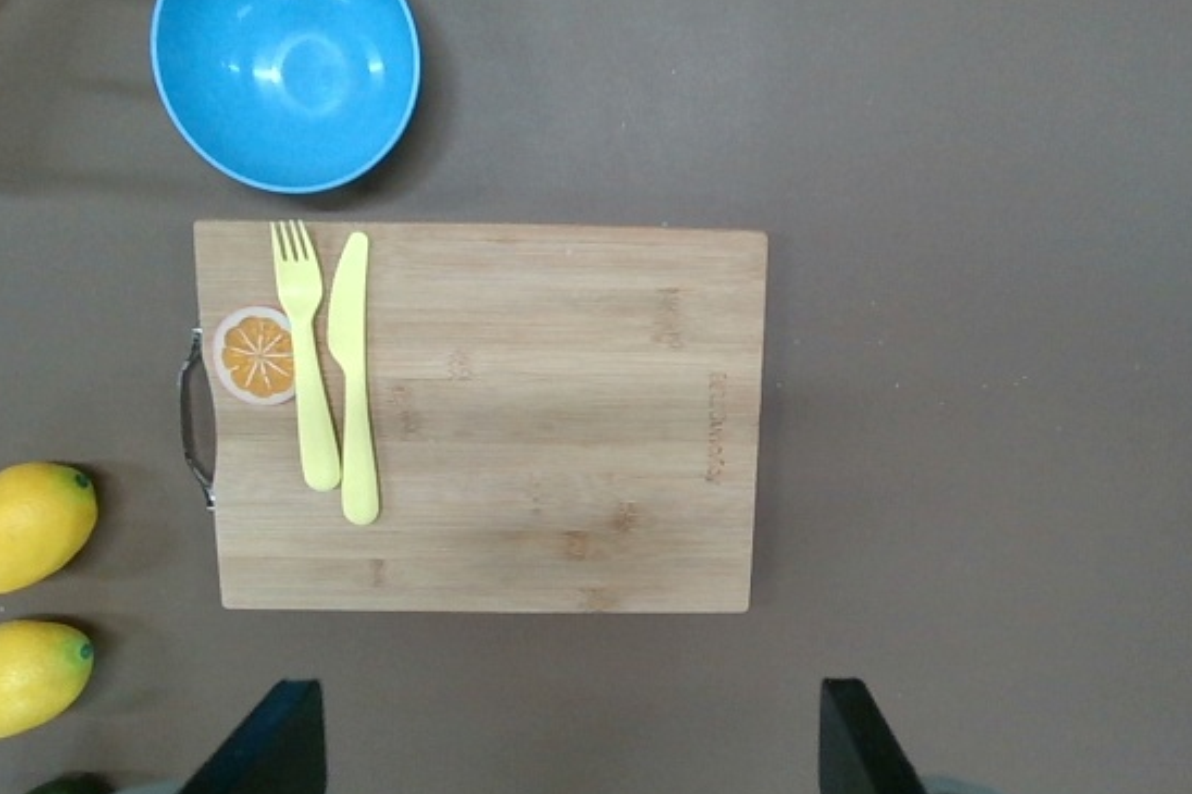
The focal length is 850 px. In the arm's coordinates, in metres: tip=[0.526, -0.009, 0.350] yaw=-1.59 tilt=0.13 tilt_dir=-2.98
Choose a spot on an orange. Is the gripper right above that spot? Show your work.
Orange: at (255, 368)
Going straight down, the gripper lands at: (595, 360)
Error right in the image ≈ -0.197 m
Error up in the image ≈ 0.001 m
Image right, in the arm's axes = (cos(yaw), sin(yaw)) = (cos(-1.59), sin(-1.59)) = (-0.019, -1.000)
Image up, in the arm's axes = (-sin(yaw), cos(yaw)) = (1.000, -0.019)
Move = error right × image right + error up × image up = -0.197 × (-0.019, -1.000) + 0.001 × (1.000, -0.019) = (0.005, 0.197) m
Goal = tip + move = (0.526, -0.009) + (0.005, 0.197) = (0.531, 0.188) m
Distance to move = √(0.005² + 0.197²) = 0.197 m
Lined up (within 0.02 m)? 0.197 ≥ 0.02, so no
